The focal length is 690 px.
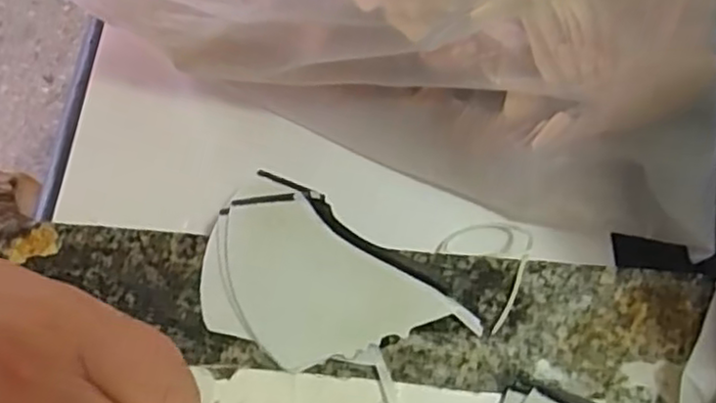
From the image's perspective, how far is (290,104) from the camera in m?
0.344

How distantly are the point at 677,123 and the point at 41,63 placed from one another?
1.199 metres

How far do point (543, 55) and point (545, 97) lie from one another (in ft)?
0.058

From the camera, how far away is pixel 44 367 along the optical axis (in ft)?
0.674

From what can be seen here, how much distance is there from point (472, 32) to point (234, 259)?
0.432 ft

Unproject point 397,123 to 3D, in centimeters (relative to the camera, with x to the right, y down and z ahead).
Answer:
(1.9, -3.6, 32.5)

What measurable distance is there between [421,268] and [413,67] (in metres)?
0.085

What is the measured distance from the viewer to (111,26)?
1.112 feet

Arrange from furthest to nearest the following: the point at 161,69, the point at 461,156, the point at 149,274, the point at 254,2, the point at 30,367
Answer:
the point at 161,69, the point at 461,156, the point at 149,274, the point at 254,2, the point at 30,367

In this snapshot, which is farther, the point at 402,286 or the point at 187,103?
the point at 187,103

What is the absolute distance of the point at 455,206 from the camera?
13.03 inches

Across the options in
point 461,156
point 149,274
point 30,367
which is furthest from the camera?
point 461,156

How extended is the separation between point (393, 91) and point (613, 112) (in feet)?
0.314

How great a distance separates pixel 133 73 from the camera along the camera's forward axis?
35.2cm

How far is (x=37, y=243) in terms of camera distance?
0.285 meters

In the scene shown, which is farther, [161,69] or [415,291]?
[161,69]

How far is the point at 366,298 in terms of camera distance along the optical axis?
0.270m

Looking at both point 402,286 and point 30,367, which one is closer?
point 30,367

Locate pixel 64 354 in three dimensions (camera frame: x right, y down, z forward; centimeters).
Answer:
(-8.9, 4.7, 21.1)

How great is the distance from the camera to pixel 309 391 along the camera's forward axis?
0.262 m

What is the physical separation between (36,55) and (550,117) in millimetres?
1210

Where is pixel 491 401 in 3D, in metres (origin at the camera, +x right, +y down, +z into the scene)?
(0.050, 0.075, 0.261)

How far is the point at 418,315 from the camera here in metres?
0.267
